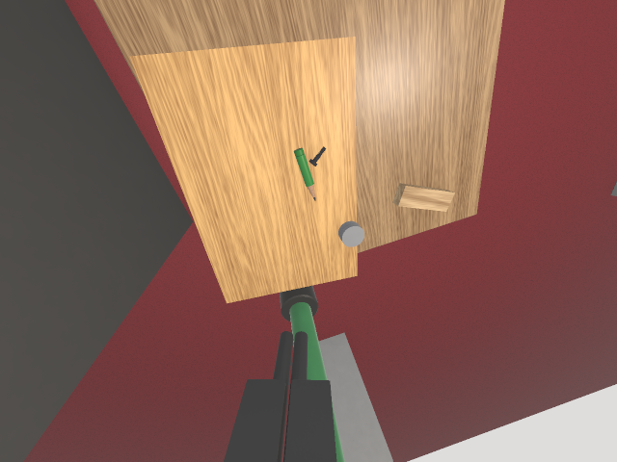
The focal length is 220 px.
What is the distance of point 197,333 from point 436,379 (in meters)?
2.289

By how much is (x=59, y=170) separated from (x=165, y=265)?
71.9 centimetres

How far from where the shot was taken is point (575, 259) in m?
1.703

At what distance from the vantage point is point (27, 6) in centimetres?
53.6

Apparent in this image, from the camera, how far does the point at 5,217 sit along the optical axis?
1.213ft

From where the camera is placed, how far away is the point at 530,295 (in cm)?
181.7

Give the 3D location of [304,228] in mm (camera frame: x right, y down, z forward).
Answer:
(-9, -5, 445)

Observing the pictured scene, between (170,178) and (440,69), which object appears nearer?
(440,69)

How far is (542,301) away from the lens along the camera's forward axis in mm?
1887

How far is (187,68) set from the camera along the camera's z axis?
0.302 m

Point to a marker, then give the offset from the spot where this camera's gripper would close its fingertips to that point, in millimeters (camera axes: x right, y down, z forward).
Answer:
(305, 170), offset (3, -171, 239)

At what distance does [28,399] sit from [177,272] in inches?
33.64

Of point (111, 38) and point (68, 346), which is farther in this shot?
point (111, 38)

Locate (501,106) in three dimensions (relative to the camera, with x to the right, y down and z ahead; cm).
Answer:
(93.6, -60.4, 105.6)

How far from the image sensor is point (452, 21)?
33.3 cm

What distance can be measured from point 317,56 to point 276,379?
396 mm

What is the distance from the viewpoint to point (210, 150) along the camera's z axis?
35.2 centimetres

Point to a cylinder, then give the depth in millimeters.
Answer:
[351,234], 442 millimeters

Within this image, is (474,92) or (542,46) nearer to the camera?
(474,92)

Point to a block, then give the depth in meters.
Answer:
(422, 197), 0.437 meters
